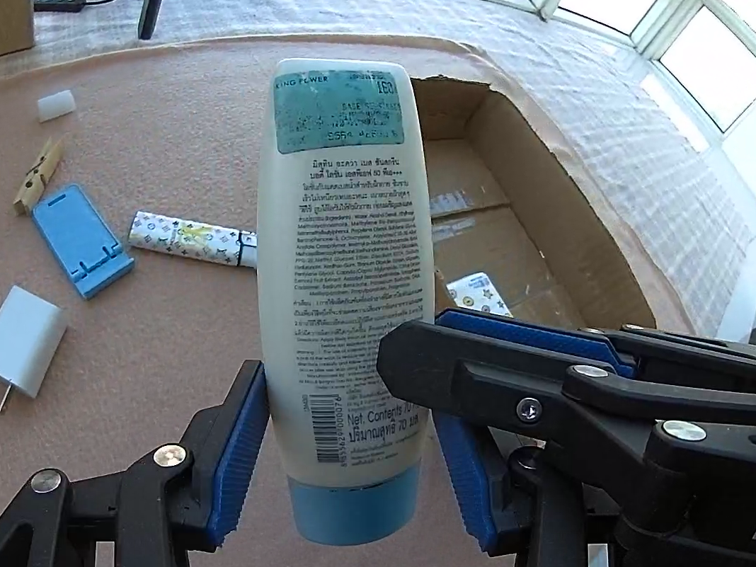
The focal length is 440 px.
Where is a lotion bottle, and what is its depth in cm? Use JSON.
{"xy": [342, 178], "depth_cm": 9.7}
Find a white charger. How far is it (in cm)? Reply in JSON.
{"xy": [24, 335], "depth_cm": 16.6}
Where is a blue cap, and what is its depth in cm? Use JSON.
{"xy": [327, 513], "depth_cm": 10.6}
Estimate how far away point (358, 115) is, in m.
0.097
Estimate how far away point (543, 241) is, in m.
0.338
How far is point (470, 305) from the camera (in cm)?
24.4
